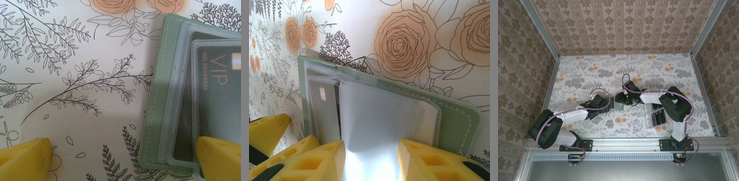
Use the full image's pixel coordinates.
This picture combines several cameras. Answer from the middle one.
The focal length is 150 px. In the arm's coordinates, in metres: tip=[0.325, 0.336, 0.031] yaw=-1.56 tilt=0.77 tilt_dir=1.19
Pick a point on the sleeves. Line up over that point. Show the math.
Sleeves: pixel (377, 116)
Going straight down, the gripper lands at: (382, 140)
Error right in the image ~ -0.003 m
Error up in the image ~ 0.016 m
Image right, in the arm's axes = (cos(yaw), sin(yaw)) = (cos(-1.56), sin(-1.56)) = (0.011, -1.000)
Image up, in the arm's axes = (-sin(yaw), cos(yaw)) = (1.000, 0.011)
Move = error right * image right + error up * image up = -0.003 * (0.011, -1.000) + 0.016 * (1.000, 0.011) = (0.016, 0.003) m
New position = tip + move = (0.325, 0.336) + (0.016, 0.003) = (0.341, 0.339) m
Distance to move = sqrt(0.016**2 + 0.003**2) = 0.016 m
Already lined up (within 0.02 m)? 0.016 < 0.02, so yes
